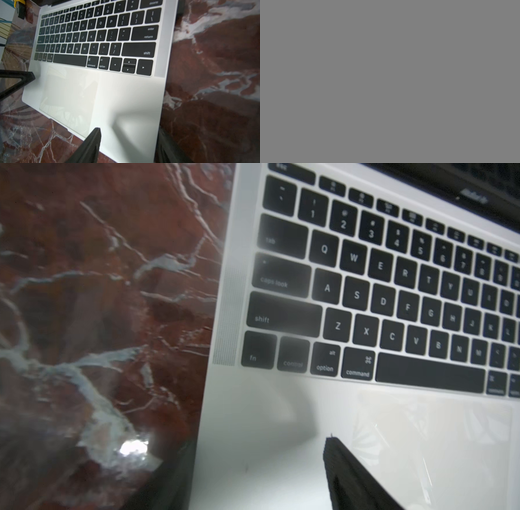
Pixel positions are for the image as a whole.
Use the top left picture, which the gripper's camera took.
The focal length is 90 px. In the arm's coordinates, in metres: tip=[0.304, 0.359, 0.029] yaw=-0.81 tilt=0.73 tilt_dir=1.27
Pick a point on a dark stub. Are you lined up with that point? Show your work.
Dark stub: pixel (181, 10)
Where the gripper would land if it went straight down: (131, 130)
Offset right in the picture: about 0.057 m
Offset up in the picture: about 0.115 m
Picture right, in the arm's axes = (cos(yaw), sin(yaw)) = (cos(-0.81), sin(-0.81)) = (0.689, -0.724)
Picture up, in the arm's axes = (-sin(yaw), cos(yaw)) = (0.724, 0.689)
Move = offset right * picture right + offset up * picture up = 0.057 * (0.689, -0.724) + 0.115 * (0.724, 0.689) = (0.123, 0.038) m
New position = tip + move = (0.304, 0.359) + (0.123, 0.038) = (0.427, 0.397) m
Distance to move = sqrt(0.123^2 + 0.038^2) = 0.129 m
Lined up (within 0.02 m)? 0.129 >= 0.02, so no
